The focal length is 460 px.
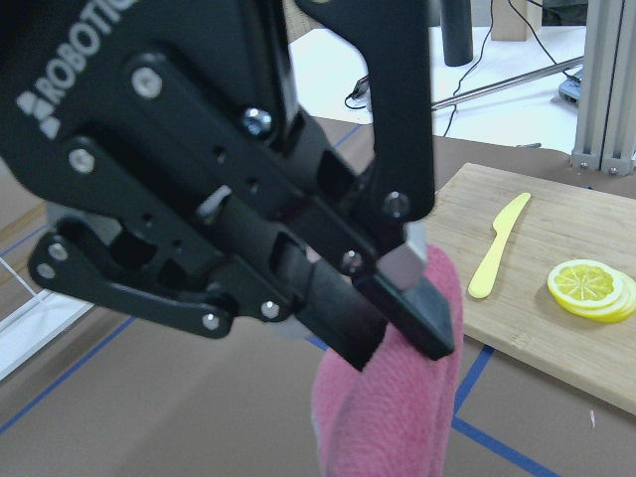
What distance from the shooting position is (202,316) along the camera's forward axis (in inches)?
5.20

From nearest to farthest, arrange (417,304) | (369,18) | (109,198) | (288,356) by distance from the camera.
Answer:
(369,18), (109,198), (417,304), (288,356)

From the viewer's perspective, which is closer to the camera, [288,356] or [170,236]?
[170,236]

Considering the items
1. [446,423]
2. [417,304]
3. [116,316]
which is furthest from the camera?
[116,316]

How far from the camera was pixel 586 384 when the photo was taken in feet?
1.220

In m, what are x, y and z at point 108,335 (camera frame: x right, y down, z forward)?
(-0.270, 0.126, 0.590)

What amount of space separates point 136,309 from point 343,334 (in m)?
0.061

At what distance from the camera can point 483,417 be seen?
384 millimetres

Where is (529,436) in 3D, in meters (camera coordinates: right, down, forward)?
(0.166, 0.158, 0.363)

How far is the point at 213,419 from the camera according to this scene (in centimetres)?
45.4

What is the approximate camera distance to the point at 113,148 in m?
0.104

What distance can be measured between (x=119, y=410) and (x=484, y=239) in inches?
17.36

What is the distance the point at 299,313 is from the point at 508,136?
0.848 m

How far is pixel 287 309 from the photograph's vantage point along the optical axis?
0.132 meters

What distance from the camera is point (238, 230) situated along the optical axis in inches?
4.91

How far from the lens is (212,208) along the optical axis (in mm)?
118

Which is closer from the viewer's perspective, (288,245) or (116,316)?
(288,245)

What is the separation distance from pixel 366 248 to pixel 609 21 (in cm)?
50.0

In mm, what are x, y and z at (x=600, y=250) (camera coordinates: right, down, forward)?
(283, 14, 461)

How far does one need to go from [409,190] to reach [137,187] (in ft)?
0.207

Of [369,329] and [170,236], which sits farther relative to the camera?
[369,329]

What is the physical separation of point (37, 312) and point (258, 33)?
0.718m

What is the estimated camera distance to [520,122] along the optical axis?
0.899m
